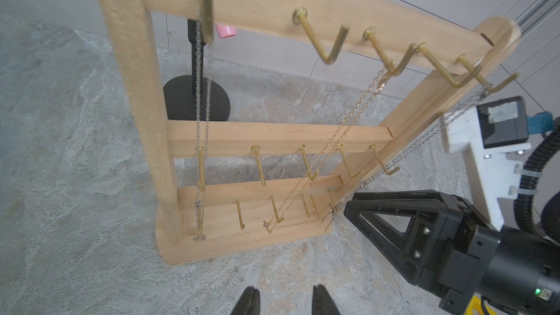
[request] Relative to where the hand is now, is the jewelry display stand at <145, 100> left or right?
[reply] left
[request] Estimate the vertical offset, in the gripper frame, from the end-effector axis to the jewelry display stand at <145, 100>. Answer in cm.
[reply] 7.0 up
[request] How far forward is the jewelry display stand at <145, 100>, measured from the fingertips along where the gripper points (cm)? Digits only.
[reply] 3.6
